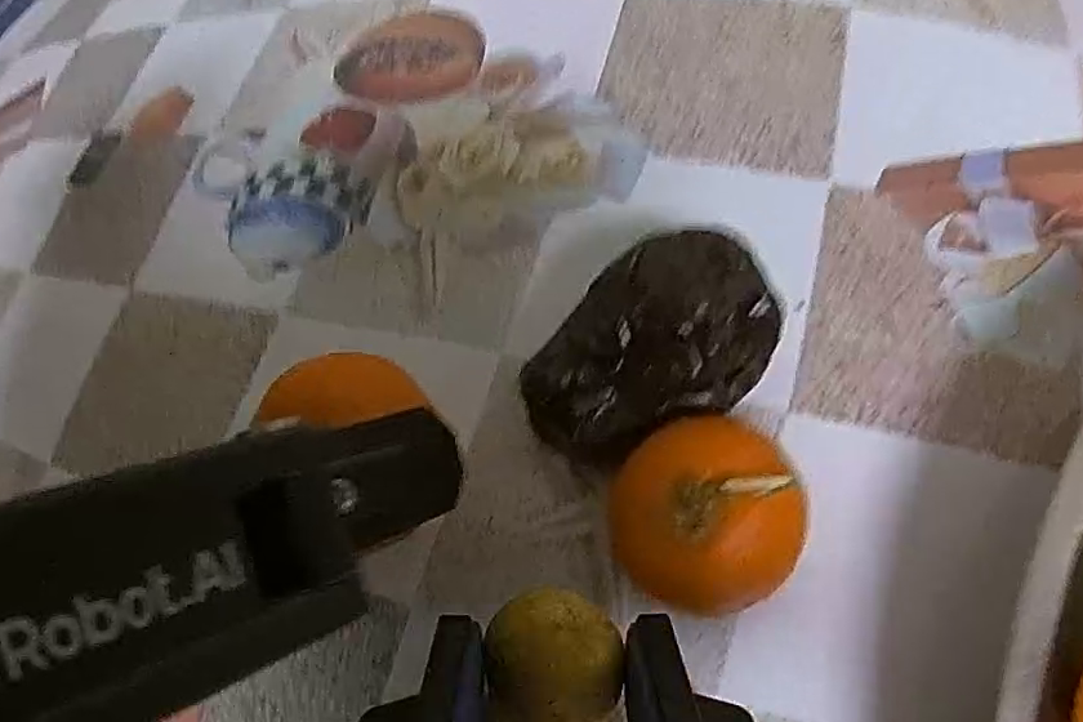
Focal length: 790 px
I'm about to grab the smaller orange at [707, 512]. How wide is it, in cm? 3.5 cm
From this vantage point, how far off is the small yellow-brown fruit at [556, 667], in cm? 11.9 cm
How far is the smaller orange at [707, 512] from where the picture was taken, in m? 0.129 m
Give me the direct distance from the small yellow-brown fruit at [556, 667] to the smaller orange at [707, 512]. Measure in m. 0.036 m
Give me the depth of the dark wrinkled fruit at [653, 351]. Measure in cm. 14.8 cm
